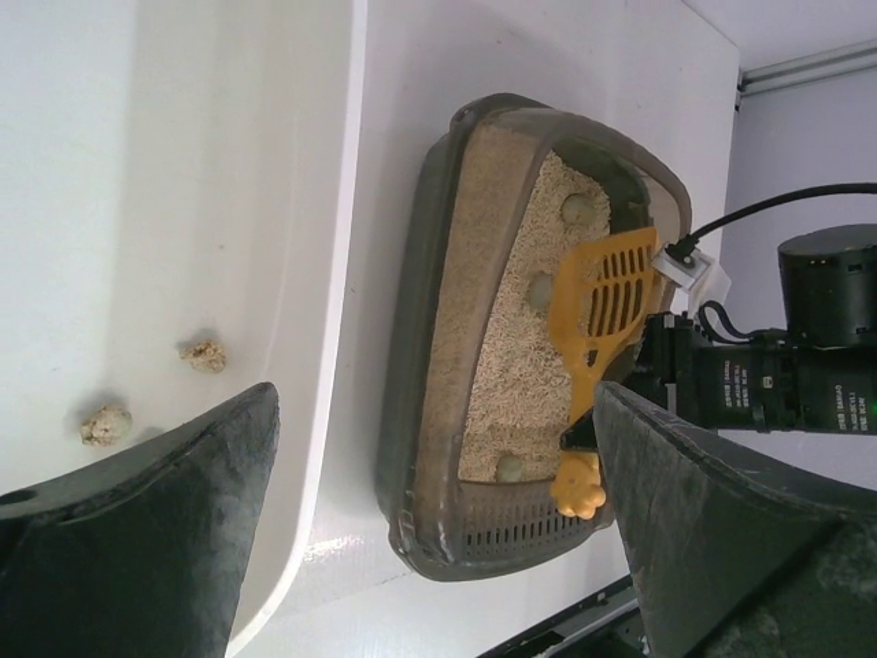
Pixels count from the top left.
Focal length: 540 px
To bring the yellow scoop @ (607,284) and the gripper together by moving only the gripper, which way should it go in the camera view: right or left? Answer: right
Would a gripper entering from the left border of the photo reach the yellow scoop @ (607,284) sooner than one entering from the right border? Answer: no
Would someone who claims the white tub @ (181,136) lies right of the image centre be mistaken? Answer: yes
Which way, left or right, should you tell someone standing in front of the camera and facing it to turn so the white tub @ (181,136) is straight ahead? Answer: right
